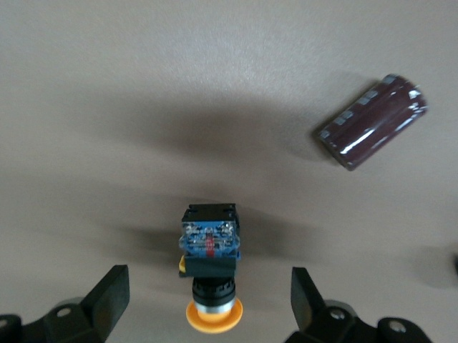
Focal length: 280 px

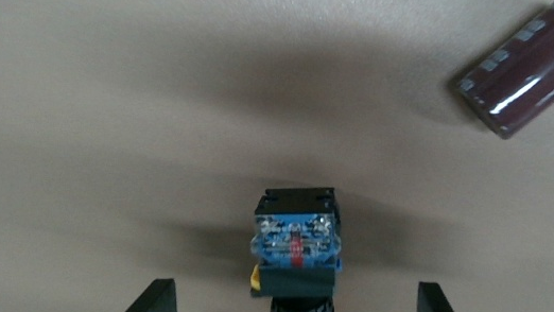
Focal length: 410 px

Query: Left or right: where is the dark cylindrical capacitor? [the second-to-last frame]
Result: right
